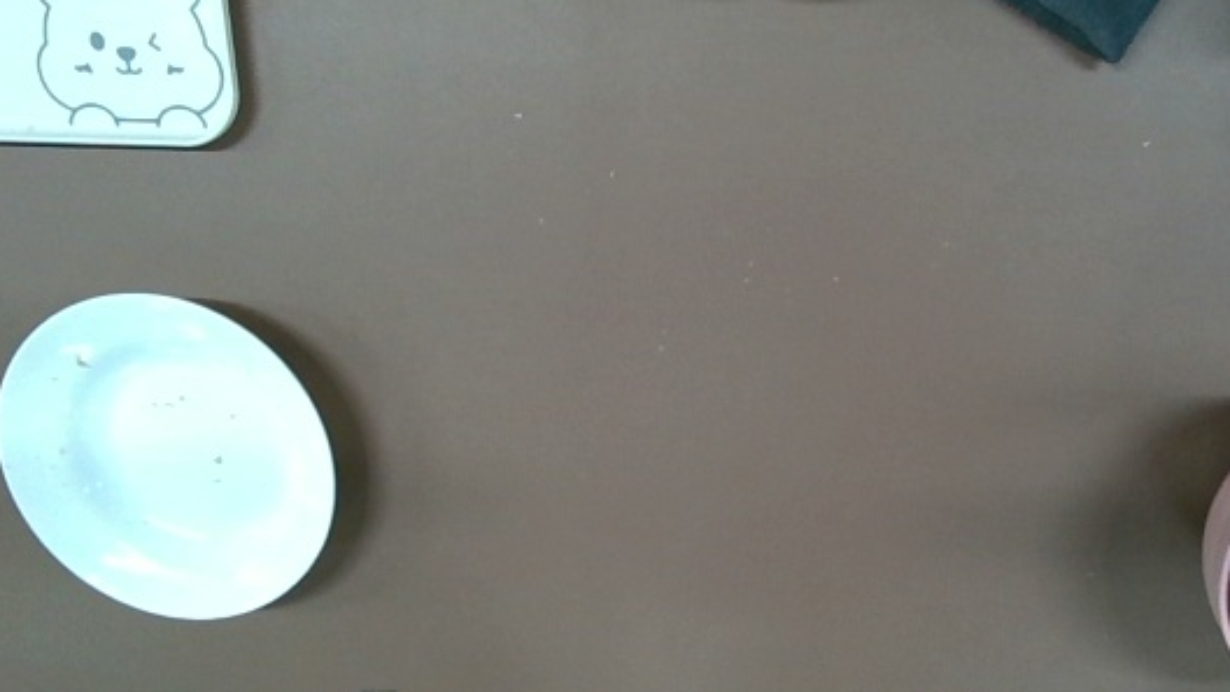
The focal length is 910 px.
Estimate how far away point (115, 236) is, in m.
0.578
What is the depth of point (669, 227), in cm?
55.7
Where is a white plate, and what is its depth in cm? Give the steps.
Pixel: (166, 464)
Opposite edges: (37, 328), (292, 583)
Size in the image = √((292 - 37)² + (583 - 328)²) = 361 px
Physical size ≈ 22.5 cm
Depth = focal length · physical size / size in the image = 910 · 22.5 / 361 = 56.7 cm
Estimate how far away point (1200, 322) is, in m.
0.554
